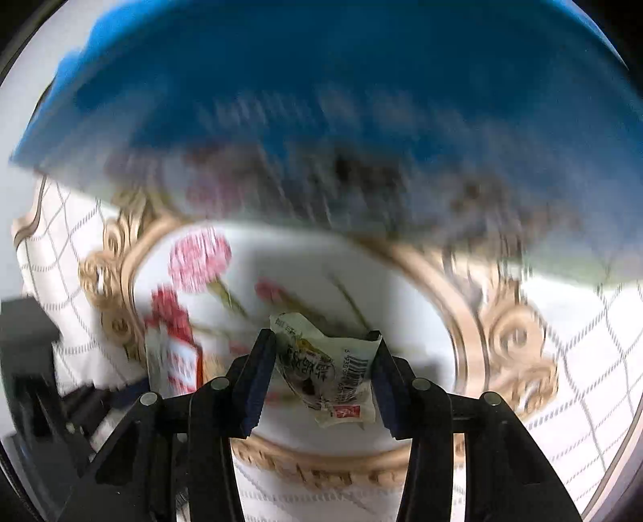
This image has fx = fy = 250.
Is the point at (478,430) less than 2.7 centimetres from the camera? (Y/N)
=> N.
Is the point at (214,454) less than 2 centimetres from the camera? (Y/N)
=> N.
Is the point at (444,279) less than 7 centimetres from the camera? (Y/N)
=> N.
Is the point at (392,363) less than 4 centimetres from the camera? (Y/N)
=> N.
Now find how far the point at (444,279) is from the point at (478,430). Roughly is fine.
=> 0.07 metres.
